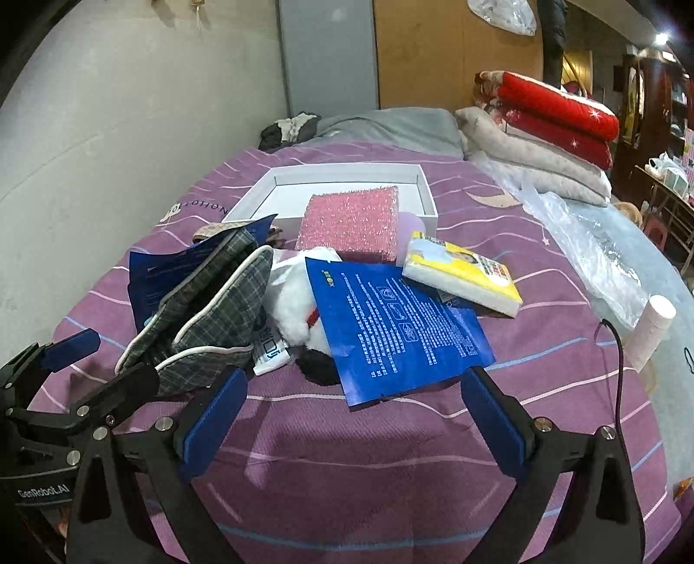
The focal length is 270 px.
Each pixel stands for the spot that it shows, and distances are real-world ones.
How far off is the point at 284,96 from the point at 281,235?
1134mm

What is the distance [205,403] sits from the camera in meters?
0.076

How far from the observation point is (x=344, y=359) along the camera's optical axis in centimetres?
13.7

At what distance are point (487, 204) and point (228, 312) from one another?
371 mm

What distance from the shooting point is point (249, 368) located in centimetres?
17.3

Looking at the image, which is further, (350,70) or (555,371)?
(350,70)

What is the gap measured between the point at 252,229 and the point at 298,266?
0.045 metres

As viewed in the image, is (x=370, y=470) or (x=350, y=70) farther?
(x=350, y=70)

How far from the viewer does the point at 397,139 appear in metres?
0.735

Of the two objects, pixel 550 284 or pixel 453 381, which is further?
pixel 550 284

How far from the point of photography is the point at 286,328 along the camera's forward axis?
0.556 feet

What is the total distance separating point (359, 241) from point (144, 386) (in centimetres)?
20.9

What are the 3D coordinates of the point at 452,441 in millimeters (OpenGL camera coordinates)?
(61, -91, -135)

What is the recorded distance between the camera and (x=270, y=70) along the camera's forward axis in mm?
804

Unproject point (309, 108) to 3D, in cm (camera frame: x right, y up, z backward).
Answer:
(-20.6, 87.0, -103.9)

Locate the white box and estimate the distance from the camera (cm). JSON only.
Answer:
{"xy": [427, 191], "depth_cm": 33.1}

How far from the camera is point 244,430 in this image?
13.9cm

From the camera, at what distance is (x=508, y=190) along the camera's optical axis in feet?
1.348
